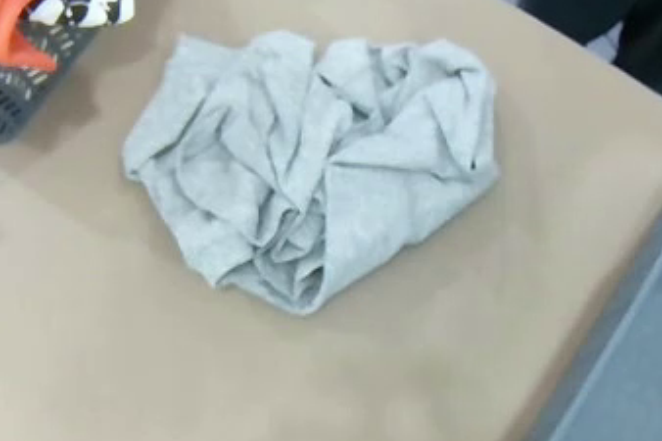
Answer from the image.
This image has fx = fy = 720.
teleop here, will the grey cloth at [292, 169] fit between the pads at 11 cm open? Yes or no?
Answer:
no
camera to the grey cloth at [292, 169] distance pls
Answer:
46.7 cm
